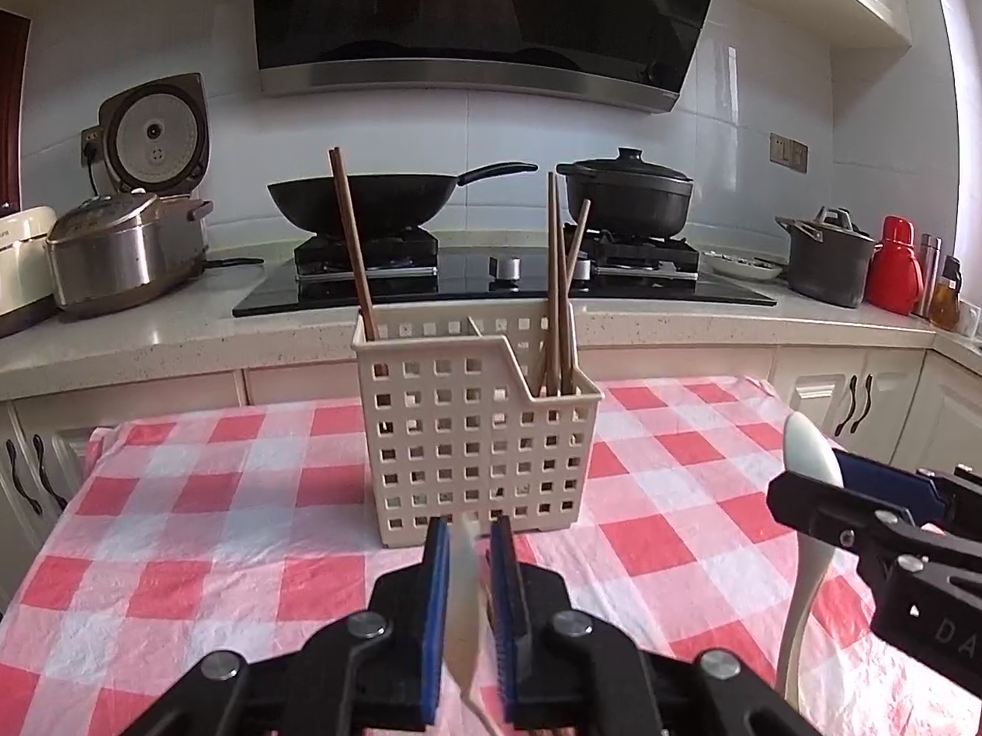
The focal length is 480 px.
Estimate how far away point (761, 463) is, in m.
0.41
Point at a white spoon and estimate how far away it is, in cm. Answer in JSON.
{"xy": [806, 449], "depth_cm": 14.1}
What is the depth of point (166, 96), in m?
0.65
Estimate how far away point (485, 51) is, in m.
0.75
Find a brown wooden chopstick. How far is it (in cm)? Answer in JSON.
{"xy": [336, 154], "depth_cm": 26.0}
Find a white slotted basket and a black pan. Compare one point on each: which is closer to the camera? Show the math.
White slotted basket: pixel (461, 439), depth ≈ 28.7 cm
Black pan: pixel (387, 203), depth ≈ 62.6 cm
Comparison: 28.7 < 62.6
Closer to the camera: white slotted basket
